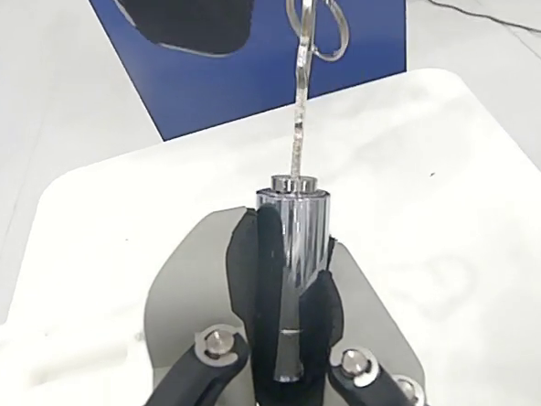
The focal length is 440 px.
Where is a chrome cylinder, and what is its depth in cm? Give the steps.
Position in the image: (301, 206)
Edges: (293, 178), (293, 381)
Apparent size = 381 − 178 = 203 px
Physical size ≈ 5.2 cm
Depth = focal length × physical size / apparent size = 440 × 5.2 / 203 = 11.3 cm
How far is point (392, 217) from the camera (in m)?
0.457
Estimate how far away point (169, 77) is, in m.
0.633
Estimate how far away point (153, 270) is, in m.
0.481
